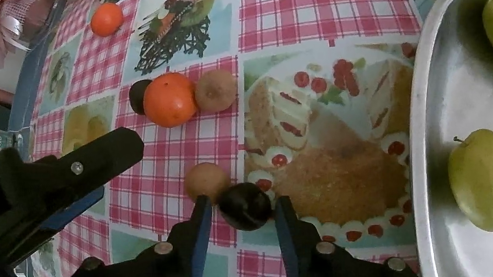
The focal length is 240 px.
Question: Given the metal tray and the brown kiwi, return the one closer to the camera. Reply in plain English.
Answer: That's the metal tray.

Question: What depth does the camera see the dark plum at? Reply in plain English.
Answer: Estimated at 11 centimetres.

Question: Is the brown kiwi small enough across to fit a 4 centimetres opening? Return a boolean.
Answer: true

